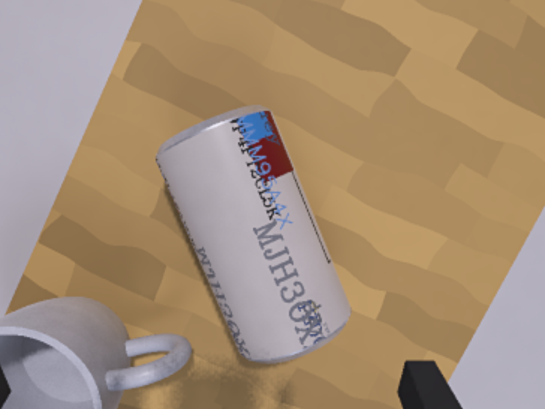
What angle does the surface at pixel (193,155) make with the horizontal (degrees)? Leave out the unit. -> 20
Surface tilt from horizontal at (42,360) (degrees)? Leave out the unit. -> 0
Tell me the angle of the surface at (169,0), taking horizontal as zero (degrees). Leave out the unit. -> 0
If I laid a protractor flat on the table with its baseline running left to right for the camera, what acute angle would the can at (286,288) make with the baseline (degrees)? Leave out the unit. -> 68
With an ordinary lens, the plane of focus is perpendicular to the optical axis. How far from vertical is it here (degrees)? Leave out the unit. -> 85
